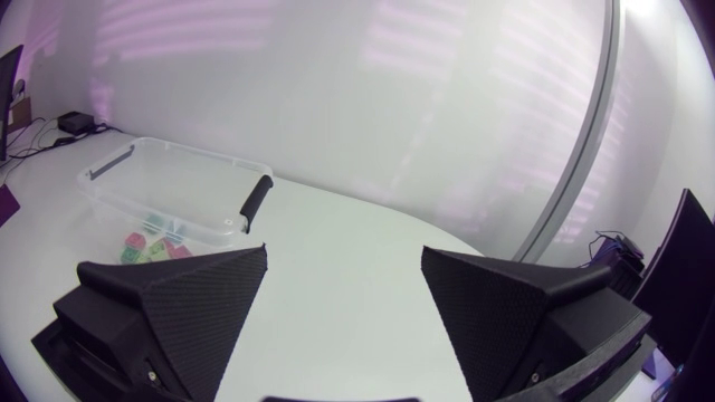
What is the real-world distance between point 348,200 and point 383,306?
1.213ft

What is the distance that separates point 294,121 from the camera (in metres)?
0.689

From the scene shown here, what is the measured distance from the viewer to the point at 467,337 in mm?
65

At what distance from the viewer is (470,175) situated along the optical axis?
0.732m

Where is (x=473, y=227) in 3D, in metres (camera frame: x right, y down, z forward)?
(0.443, 0.138, 0.812)

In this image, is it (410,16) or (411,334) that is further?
(410,16)

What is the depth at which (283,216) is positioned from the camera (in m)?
0.586

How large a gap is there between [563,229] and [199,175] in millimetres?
1283

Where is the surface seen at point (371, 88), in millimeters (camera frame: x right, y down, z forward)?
(64, -266, 642)

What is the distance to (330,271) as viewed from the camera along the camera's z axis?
46.9 cm

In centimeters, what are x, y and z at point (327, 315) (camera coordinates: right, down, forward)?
(-3.2, 20.7, 37.7)

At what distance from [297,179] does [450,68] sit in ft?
1.814

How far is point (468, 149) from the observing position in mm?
696

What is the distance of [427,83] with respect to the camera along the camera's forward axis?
625mm

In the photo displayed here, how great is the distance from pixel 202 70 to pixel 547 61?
1.086 m

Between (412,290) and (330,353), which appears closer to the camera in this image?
(330,353)

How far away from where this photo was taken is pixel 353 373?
291 mm

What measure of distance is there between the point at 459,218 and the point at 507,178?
8.57 inches

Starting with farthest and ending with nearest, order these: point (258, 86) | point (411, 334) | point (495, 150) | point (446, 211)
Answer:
point (446, 211)
point (495, 150)
point (258, 86)
point (411, 334)

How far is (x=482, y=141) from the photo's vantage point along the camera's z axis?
68.3 cm

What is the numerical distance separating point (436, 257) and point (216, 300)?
78 millimetres

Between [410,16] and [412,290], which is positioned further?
[410,16]

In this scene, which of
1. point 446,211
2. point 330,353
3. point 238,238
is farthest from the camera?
point 446,211
